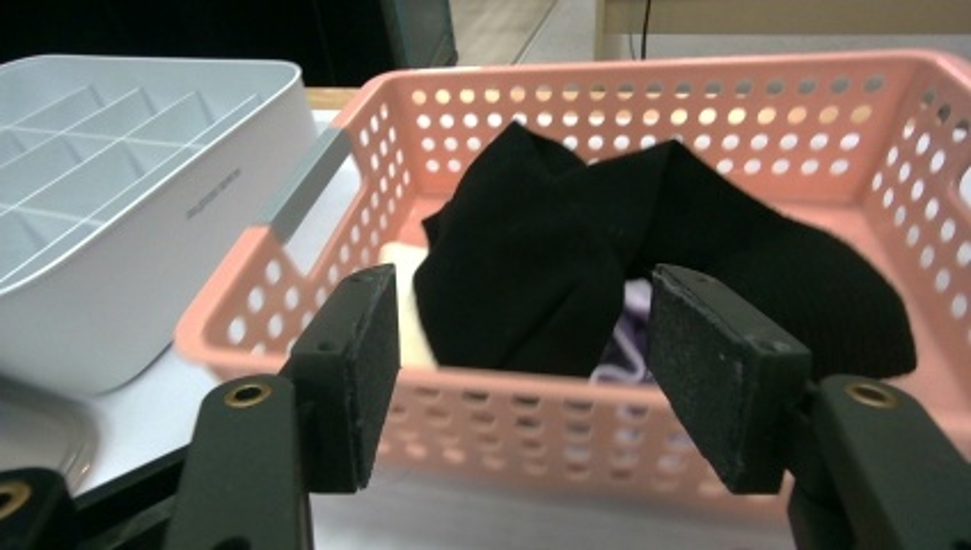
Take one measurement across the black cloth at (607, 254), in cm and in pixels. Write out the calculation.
Actual span ~ 18.1 cm
Endpoints: (429, 241), (877, 274)
Span in the image = sqrt((877 - 429)**2 + (274 - 241)**2) = 449 px
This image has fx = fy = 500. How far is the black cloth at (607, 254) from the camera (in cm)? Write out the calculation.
Depth = focal length * actual span / span in the image = 500 * 18.1 / 449 = 20.2 cm
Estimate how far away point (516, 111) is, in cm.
29.4
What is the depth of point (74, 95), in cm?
42.4
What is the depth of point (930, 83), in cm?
23.2
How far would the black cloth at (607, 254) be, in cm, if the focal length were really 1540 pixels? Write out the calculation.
Depth = focal length * actual span / span in the image = 1540 * 18.1 / 449 = 62.1 cm
